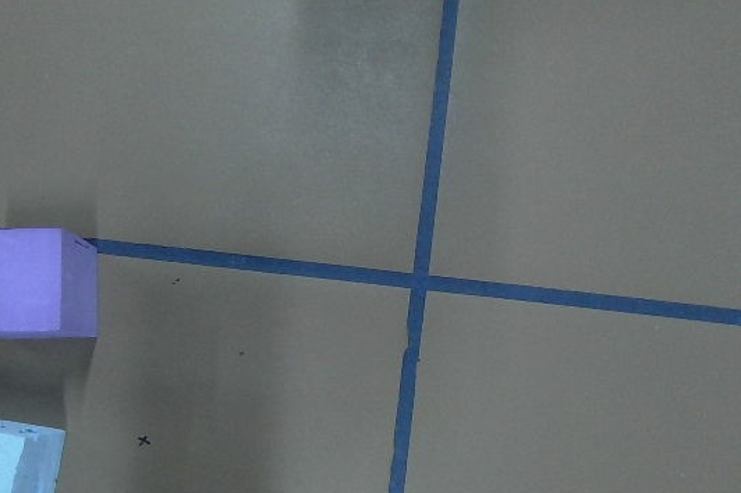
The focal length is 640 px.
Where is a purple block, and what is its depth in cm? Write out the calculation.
Pixel: (27, 279)
Endpoints: (28, 229), (28, 336)
Apparent size = 336 − 229 = 107 px
True size ≈ 6.1 cm
Distance from the camera = focal length × true size / apparent size = 640 × 6.1 / 107 = 36.5 cm
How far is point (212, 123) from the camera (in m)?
0.429
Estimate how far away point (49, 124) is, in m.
0.434
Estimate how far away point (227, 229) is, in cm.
42.4
